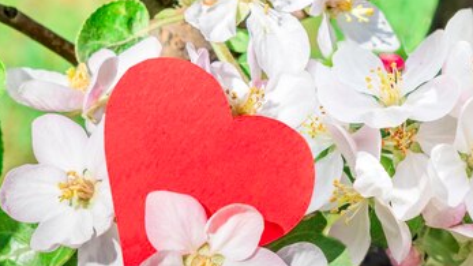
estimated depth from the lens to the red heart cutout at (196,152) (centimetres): 39
